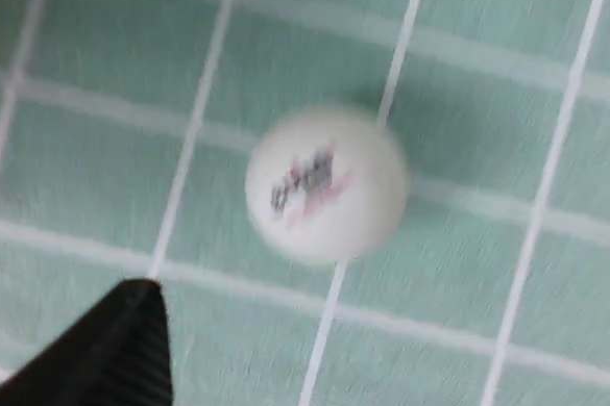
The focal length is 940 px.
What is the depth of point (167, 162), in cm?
25.7
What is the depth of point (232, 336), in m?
0.259
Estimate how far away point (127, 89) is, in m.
0.256
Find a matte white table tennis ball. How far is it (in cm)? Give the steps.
Pixel: (326, 174)
Endpoints: (246, 185), (408, 185)
Size in the image = 408 - 246 = 162 px
Real size ≈ 3.9 cm
Depth = focal length * real size / size in the image = 940 * 3.9 / 162 = 22.6 cm
